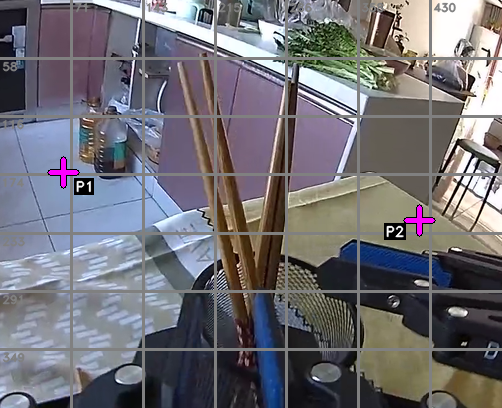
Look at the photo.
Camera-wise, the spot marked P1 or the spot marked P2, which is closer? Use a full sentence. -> Of the spot marked P2 and the spot marked P1, the one nearer the lens is the spot marked P2.
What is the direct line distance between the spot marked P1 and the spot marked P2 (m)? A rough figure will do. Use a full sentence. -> As the crow flies, the spot marked P1 to the spot marked P2 is 1.7 meters.
